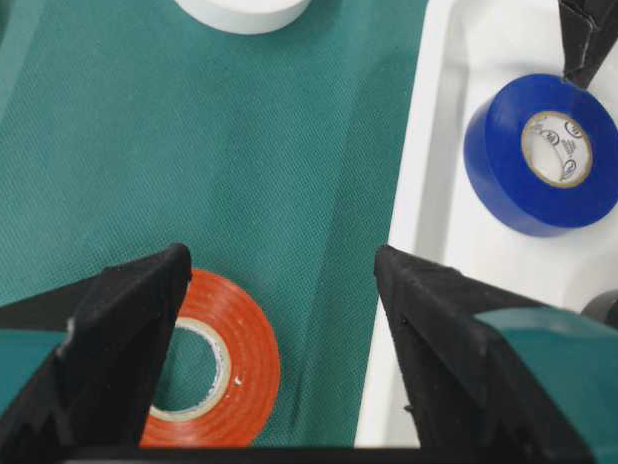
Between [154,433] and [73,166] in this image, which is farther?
[73,166]

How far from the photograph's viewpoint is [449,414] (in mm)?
117

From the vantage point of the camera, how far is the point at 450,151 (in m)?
0.304

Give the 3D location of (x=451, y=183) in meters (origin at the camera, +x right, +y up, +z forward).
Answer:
(0.066, 0.022, 0.300)

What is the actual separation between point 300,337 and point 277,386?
1.20 inches

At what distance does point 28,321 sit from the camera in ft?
0.317

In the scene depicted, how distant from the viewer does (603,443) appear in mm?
78

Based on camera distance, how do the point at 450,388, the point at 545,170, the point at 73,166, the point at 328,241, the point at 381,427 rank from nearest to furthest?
the point at 450,388
the point at 381,427
the point at 73,166
the point at 328,241
the point at 545,170

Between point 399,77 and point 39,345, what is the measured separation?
251 mm

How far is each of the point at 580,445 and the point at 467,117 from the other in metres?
0.250

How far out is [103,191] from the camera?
0.846 feet

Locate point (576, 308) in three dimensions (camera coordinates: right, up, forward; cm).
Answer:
(12.5, -3.6, 30.4)

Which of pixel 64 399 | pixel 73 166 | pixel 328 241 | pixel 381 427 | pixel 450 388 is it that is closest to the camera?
pixel 64 399

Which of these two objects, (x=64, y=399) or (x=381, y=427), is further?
(x=381, y=427)

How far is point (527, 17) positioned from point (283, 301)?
16.8 centimetres

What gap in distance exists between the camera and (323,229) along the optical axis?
280 millimetres

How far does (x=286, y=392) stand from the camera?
25.9 centimetres

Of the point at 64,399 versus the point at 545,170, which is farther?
the point at 545,170

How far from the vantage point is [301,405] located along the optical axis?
260 millimetres

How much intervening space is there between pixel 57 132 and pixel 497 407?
0.223 m

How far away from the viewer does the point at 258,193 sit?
276 millimetres

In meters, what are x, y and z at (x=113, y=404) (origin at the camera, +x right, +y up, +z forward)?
(-0.036, -0.031, 0.118)

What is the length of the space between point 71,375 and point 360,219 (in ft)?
0.673
